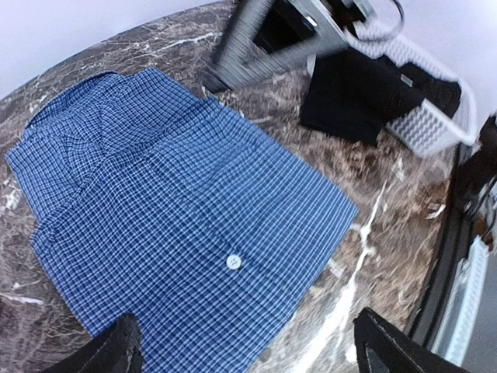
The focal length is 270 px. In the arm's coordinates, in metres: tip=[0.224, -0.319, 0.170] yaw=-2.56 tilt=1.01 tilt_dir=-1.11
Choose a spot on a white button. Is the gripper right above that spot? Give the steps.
White button: at (234, 260)
Going straight down, the gripper lands at: (218, 335)
Gap right in the picture ≈ 0.012 m
Gap up in the picture ≈ 0.065 m
Picture right, in the arm's axes = (cos(yaw), sin(yaw)) = (cos(-2.56), sin(-2.56)) = (-0.836, -0.549)
Picture up, in the arm's axes = (-sin(yaw), cos(yaw)) = (0.549, -0.836)
Move = gap right × picture right + gap up × picture up = 0.012 × (-0.836, -0.549) + 0.065 × (0.549, -0.836) = (0.026, -0.061) m
Goal = tip + move = (0.224, -0.319) + (0.026, -0.061) = (0.250, -0.380) m
Length of the move = √(0.026² + (-0.061)²) = 0.066 m
Lined up (within 0.02 m)? 0.066 ≥ 0.02, so no
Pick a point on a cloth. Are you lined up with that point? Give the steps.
Cloth: at (151, 184)
Going straight down, the gripper lands at: (218, 335)
Gap right in the picture ≈ -0.072 m
Gap up in the picture ≈ 0.136 m
Picture right, in the arm's axes = (cos(yaw), sin(yaw)) = (cos(-2.56), sin(-2.56)) = (-0.836, -0.549)
Picture up, in the arm's axes = (-sin(yaw), cos(yaw)) = (0.549, -0.836)
Move = gap right × picture right + gap up × picture up = -0.072 × (-0.836, -0.549) + 0.136 × (0.549, -0.836) = (0.135, -0.074) m
Goal = tip + move = (0.224, -0.319) + (0.135, -0.074) = (0.359, -0.393) m
Length of the move = √(0.135² + (-0.074)²) = 0.154 m
Lined up (within 0.02 m)? 0.154 ≥ 0.02, so no
